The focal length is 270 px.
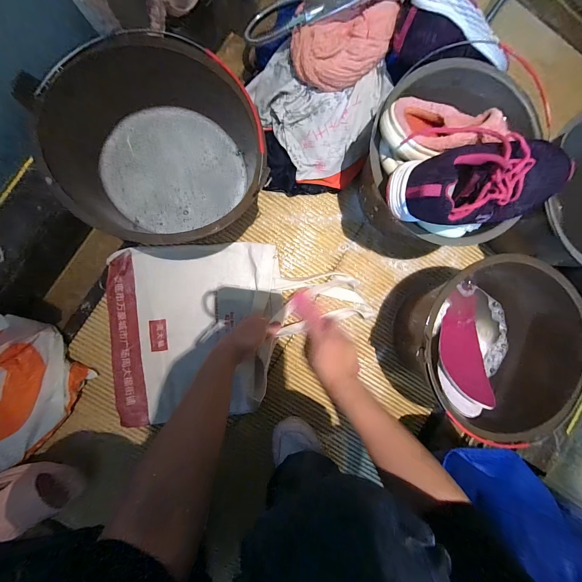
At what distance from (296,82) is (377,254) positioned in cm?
35.1

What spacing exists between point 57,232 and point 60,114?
8.35 inches

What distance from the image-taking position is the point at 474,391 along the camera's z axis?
431mm

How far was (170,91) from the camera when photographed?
1.523 ft

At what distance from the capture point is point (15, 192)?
40.5cm

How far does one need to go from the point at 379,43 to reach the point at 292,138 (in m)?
0.190

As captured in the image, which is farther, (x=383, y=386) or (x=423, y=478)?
(x=383, y=386)

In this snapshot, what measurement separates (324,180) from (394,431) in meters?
0.460

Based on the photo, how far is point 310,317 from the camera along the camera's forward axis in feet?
1.786

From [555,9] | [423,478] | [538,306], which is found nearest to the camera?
[423,478]

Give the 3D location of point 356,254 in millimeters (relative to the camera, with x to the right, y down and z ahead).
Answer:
(139, -78, 563)

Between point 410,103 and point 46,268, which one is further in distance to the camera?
point 46,268

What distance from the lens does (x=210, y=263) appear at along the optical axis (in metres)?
0.526

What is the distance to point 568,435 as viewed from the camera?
0.498m

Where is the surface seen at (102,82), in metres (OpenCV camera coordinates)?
(-0.271, -0.300, 0.383)

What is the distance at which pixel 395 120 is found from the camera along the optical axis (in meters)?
0.349

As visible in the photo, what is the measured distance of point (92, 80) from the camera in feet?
1.213

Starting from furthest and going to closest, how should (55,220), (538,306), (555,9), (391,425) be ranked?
(555,9) > (538,306) > (55,220) > (391,425)

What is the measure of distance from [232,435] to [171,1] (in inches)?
28.23

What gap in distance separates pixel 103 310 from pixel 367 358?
1.734ft

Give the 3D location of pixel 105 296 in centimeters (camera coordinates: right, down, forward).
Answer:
(-34.7, 1.0, 49.9)

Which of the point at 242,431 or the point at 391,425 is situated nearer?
the point at 391,425

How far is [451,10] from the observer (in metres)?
0.358
